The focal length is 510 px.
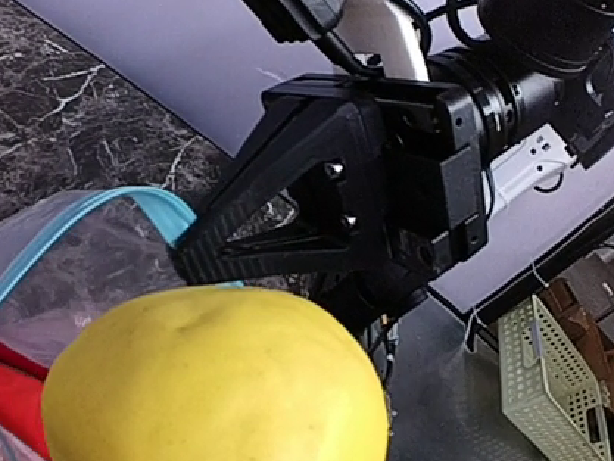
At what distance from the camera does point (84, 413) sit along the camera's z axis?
0.251ft

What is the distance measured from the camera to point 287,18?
0.527ft

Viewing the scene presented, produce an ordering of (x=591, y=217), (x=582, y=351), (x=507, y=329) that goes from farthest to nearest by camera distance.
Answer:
(x=582, y=351)
(x=507, y=329)
(x=591, y=217)

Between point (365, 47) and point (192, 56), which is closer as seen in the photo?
point (365, 47)

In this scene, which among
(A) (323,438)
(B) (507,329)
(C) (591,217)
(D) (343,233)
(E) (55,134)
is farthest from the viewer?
(B) (507,329)

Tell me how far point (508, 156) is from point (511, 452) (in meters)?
0.457

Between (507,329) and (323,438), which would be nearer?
(323,438)

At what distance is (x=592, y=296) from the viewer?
3.736 m

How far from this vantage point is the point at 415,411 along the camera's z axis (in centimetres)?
59.2

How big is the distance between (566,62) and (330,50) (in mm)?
100

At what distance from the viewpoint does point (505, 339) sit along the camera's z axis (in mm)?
760

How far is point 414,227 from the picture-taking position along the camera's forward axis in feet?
0.595

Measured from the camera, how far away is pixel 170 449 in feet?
0.235

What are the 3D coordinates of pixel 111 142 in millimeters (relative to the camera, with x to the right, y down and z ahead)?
(-229, -107, 560)

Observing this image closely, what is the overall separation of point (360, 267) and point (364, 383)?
0.323 feet

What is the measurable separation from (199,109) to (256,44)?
0.138 metres

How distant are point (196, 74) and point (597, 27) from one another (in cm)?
63.2

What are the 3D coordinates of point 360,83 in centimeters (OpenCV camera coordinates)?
(2.1, -5.7, 18.9)

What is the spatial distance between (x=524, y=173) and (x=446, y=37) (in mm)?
245

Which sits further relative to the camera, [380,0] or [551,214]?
[551,214]

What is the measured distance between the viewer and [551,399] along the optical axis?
63.3 centimetres

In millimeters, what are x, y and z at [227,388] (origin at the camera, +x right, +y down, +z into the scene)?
(-13, 25, 78)

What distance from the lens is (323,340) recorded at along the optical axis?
96 millimetres
